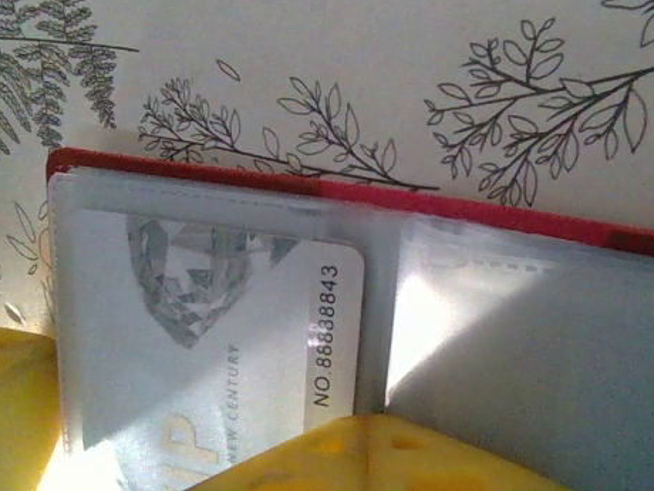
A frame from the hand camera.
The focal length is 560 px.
Which one is more distant from the lens: pixel <175, 310> or pixel <646, 54>?
=> Pixel <175, 310>.
Now determine: pixel <226, 191> or pixel <67, 7>, which is farther from the camera?
=> Pixel <67, 7>.
camera to pixel <110, 17> distance pls
Round it.
=> 11 cm.
How much is the distance from pixel <67, 7> to pixel <357, 386>? Round it.
=> 9 cm.
I'd like the distance from the camera to pixel <596, 191>. Round it.
=> 7 cm.
how far away is pixel <357, 386> from the camera in this shot
Round it.
=> 9 cm.
how far between pixel <596, 191> and pixel <646, 54>
Round it.
=> 2 cm.
